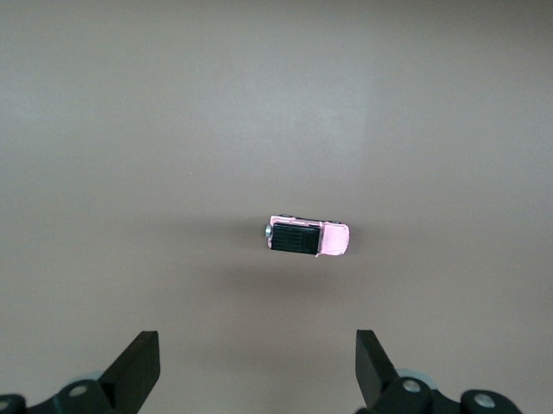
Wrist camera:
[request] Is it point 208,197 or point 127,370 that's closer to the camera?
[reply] point 127,370
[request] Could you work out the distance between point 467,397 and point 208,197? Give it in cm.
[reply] 47.9
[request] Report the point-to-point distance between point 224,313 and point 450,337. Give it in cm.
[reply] 38.5
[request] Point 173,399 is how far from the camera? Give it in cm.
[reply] 59.1
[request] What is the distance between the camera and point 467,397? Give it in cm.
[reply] 9.7
